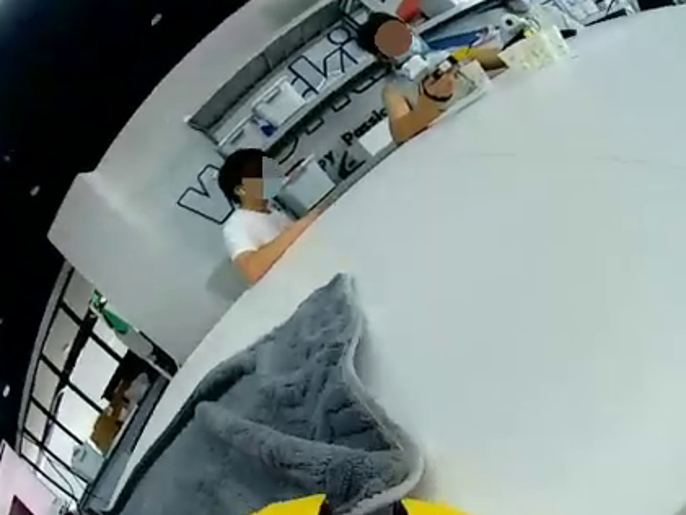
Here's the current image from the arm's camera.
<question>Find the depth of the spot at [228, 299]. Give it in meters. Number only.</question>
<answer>2.825</answer>
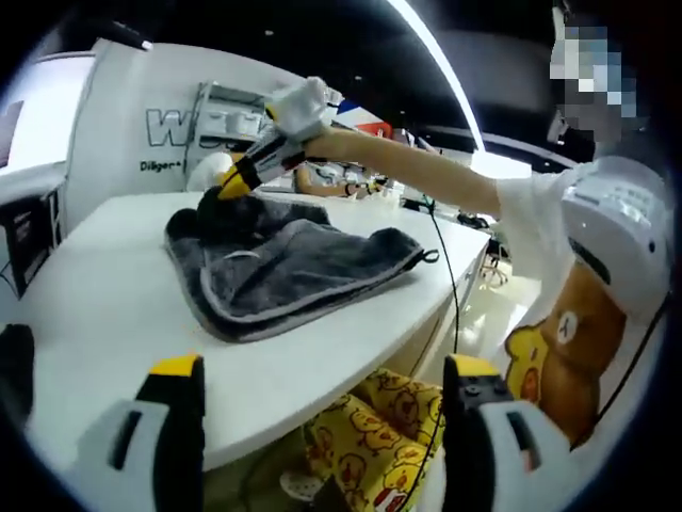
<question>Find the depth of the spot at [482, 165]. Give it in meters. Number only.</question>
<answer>5.234</answer>
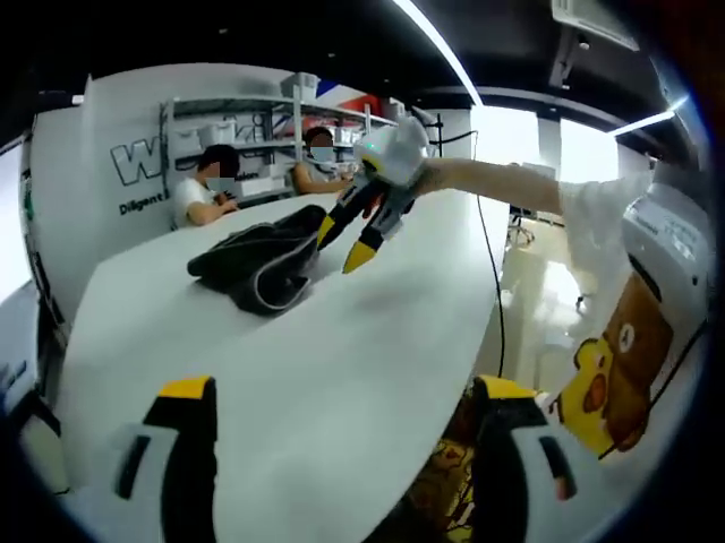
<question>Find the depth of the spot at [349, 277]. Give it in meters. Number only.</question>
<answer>0.408</answer>
